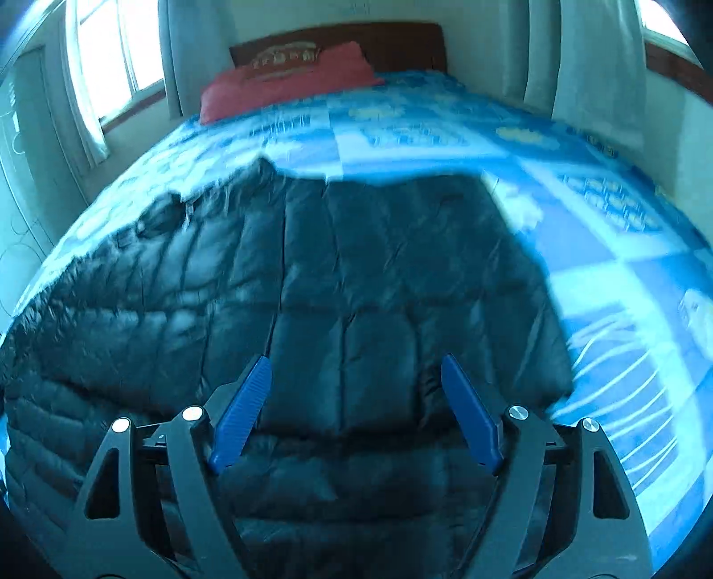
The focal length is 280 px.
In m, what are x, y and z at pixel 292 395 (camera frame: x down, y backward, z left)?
(0.052, -0.124, 0.032)

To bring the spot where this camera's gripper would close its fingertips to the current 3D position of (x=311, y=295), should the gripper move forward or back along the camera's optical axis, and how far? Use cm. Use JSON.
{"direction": "forward", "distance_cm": 3.4}

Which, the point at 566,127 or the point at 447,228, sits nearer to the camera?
the point at 447,228

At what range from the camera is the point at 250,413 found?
0.085 m

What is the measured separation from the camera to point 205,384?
0.127m

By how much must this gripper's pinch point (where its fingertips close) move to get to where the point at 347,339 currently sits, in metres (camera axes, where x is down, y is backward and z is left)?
(-0.010, -0.013, 0.006)

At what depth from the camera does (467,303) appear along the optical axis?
0.471 ft

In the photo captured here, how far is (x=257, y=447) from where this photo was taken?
4.25 inches

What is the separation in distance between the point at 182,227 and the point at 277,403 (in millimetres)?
213

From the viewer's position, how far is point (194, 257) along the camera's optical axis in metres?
0.191

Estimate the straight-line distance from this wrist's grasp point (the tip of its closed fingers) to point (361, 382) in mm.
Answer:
9

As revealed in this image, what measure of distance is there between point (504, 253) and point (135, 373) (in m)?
0.258

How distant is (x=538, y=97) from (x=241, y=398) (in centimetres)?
76.3

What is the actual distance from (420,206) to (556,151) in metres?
0.372

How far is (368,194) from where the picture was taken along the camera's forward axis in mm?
228

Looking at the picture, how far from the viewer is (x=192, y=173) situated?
42.0cm

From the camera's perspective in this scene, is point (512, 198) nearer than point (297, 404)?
No

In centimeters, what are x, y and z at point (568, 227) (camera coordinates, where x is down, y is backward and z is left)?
(-6.0, -20.7, -20.7)

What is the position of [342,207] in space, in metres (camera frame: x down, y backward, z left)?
(-0.066, -0.219, 0.013)

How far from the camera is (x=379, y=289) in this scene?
160 mm

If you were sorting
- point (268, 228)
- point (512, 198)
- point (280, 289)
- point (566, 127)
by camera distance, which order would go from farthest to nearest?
point (566, 127) → point (512, 198) → point (268, 228) → point (280, 289)

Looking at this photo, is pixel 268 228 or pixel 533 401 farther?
pixel 268 228

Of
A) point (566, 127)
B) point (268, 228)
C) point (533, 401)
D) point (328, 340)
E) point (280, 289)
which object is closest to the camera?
point (533, 401)

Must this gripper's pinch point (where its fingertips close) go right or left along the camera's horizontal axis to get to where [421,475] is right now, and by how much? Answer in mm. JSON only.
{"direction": "right", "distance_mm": 27}

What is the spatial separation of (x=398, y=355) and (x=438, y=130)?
42.6 cm

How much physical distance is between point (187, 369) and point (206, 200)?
0.213m

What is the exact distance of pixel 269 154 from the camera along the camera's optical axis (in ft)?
1.300
